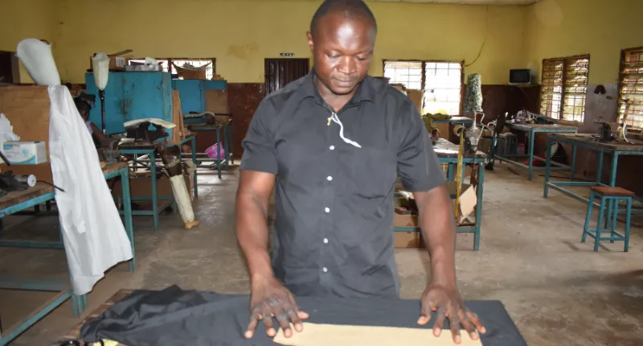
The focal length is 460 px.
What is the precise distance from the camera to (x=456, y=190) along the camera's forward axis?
4156 mm

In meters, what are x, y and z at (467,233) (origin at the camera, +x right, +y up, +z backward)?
(1.52, -0.63, -4.82)

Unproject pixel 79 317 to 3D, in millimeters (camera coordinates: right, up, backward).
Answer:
(-1545, -923, -2951)

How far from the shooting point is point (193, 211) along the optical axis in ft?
17.6

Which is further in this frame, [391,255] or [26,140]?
[26,140]

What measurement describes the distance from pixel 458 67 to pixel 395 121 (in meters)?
9.34

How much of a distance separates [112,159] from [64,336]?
8.74 ft

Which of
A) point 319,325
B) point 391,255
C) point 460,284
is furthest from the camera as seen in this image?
point 460,284

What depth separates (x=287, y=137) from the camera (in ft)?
4.25

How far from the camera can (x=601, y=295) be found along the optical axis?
330 centimetres

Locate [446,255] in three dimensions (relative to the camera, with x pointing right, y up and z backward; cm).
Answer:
(34, -23, -127)

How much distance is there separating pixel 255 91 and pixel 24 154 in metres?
7.32

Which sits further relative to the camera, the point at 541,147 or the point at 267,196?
the point at 541,147

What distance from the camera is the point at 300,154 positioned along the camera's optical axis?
1.29 meters

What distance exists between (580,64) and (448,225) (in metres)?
7.96

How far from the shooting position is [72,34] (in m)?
9.46

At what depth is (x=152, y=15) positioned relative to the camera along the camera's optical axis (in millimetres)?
9438

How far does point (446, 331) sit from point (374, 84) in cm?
70

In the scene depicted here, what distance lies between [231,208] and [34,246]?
248cm

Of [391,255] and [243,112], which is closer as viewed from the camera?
[391,255]

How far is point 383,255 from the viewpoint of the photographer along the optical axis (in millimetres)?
1350

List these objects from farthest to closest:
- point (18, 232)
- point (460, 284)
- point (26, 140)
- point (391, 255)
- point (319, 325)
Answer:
point (18, 232), point (460, 284), point (26, 140), point (391, 255), point (319, 325)

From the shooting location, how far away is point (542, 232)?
477 cm
